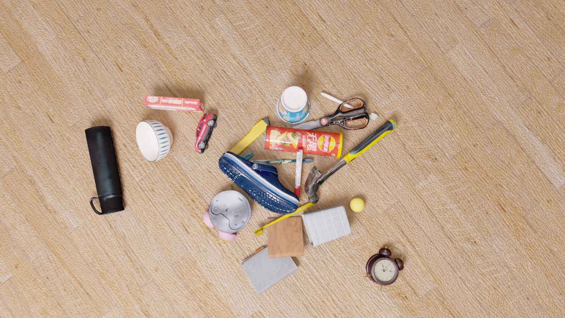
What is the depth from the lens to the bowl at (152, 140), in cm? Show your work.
Edges: (153, 120), (153, 161)
True size across the line of sight ≈ 11.6 cm
Apparent size = 161 - 120 = 41 px
Focal length ≈ 410 px
Depth = focal length * true size / apparent size = 410 * 11.6 / 41 = 116.0 cm
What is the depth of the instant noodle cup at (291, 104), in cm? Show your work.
Edges: (293, 86), (293, 124)
True size across the line of sight ≈ 10.6 cm
Apparent size = 124 - 86 = 38 px
Depth = focal length * true size / apparent size = 410 * 10.6 / 38 = 114.4 cm
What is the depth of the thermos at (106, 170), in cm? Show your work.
Edges: (98, 125), (108, 213)
True size across the line of sight ≈ 24.9 cm
Apparent size = sqrt((108 - 98)^2 + (213 - 125)^2) = 89 px
Depth = focal length * true size / apparent size = 410 * 24.9 / 89 = 114.7 cm
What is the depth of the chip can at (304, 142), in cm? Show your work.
Edges: (265, 137), (342, 146)
True size across the line of sight ≈ 21.7 cm
Apparent size = sqrt((342 - 265)^2 + (146 - 137)^2) = 78 px
Depth = focal length * true size / apparent size = 410 * 21.7 / 78 = 114.1 cm
